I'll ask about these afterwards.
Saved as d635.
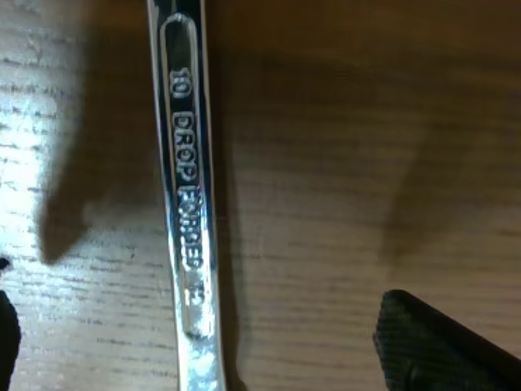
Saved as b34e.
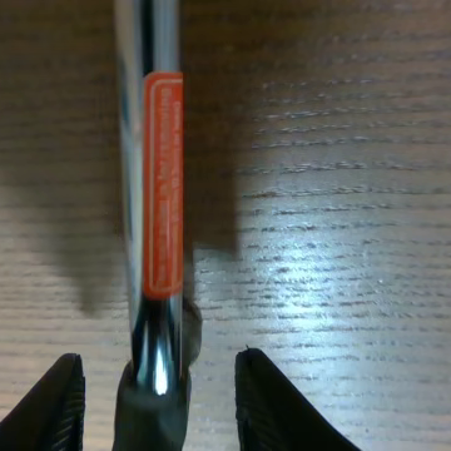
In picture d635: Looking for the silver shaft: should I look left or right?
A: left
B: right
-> A
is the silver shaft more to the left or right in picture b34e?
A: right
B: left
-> B
